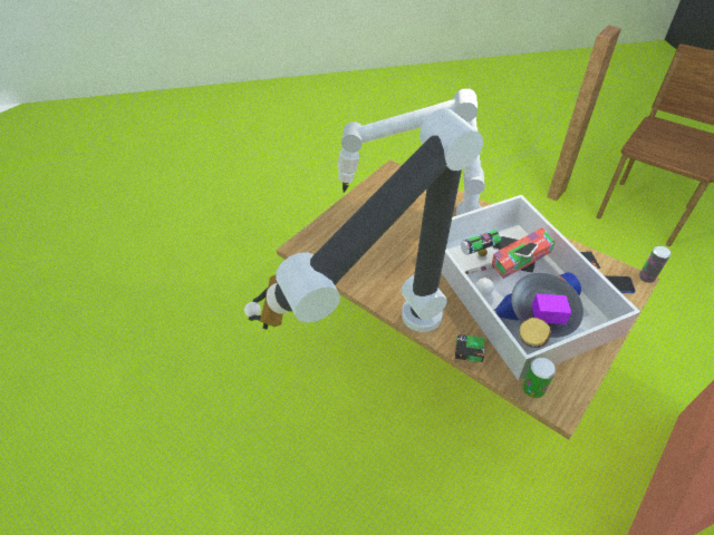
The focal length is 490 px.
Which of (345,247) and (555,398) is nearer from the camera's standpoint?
(345,247)

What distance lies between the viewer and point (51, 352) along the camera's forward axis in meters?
2.385

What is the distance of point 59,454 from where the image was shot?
2.040 meters

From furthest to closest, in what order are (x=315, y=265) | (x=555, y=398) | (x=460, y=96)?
(x=460, y=96)
(x=555, y=398)
(x=315, y=265)

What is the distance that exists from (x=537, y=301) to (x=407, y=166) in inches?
26.42

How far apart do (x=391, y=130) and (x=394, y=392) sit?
112.8 centimetres

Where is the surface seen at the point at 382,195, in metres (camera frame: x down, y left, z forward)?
(-0.157, -0.055, 1.063)

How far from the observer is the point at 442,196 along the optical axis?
121.6 centimetres

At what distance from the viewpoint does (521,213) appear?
185.4 cm

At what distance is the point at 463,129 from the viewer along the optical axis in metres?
1.078

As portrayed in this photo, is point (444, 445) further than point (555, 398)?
Yes

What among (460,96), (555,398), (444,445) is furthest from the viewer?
(444,445)

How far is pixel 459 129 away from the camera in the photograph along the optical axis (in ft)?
3.540

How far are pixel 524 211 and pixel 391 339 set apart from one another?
0.888m

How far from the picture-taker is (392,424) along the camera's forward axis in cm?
205.7

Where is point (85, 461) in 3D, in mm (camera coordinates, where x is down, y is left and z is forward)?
(803, 1120, 2013)

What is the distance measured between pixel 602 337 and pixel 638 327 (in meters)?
1.029

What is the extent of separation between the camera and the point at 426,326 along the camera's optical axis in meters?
1.562

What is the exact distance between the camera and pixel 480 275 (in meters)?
1.731

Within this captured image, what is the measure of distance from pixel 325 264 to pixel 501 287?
0.886 m

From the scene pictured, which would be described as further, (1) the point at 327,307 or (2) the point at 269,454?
(2) the point at 269,454

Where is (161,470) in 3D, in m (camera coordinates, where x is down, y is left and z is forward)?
(0.823, 0.791, 1.973)

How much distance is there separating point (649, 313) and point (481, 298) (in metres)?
1.342
